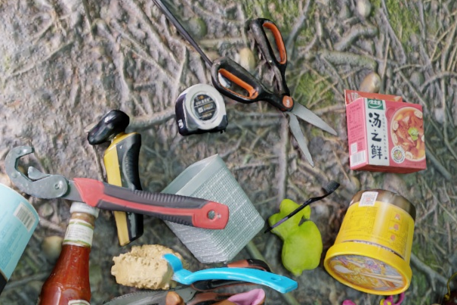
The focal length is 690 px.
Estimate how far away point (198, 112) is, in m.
0.913
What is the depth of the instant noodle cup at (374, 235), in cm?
97.3
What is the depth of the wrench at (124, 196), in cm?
81.5
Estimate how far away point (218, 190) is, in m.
0.840
